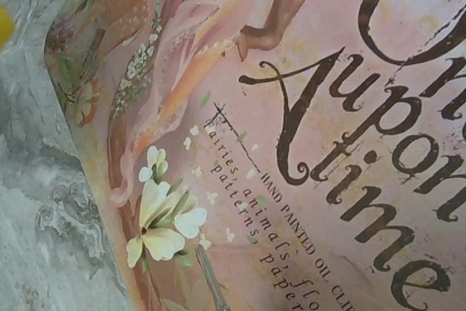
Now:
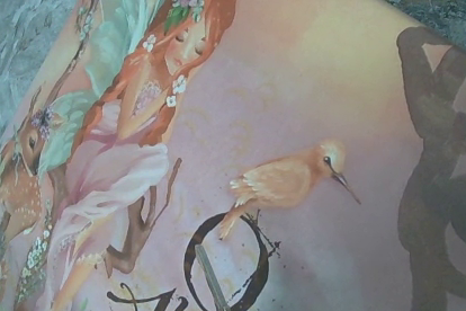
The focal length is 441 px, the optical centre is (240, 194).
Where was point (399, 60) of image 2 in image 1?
out of view
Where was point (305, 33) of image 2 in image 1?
out of view
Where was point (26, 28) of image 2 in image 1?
out of view
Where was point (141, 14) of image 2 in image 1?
out of view
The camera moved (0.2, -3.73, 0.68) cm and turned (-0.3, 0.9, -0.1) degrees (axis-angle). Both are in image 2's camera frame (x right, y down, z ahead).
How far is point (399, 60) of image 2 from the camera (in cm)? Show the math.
Match in image 1: out of view, so can't triangulate
Estimated depth ≈ 9.2 cm
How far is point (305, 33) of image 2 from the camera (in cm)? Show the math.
Match in image 1: out of view, so can't triangulate
Estimated depth ≈ 10.7 cm
